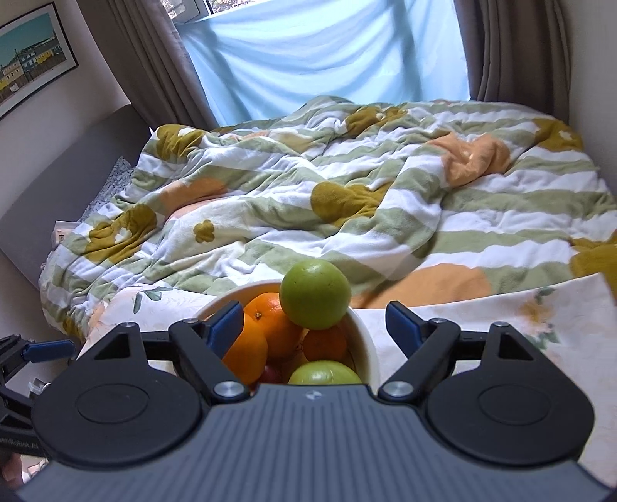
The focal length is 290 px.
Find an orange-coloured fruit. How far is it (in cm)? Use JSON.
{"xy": [281, 333], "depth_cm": 21.5}
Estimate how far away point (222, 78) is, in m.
1.305
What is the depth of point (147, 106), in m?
1.287
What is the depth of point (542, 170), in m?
0.511
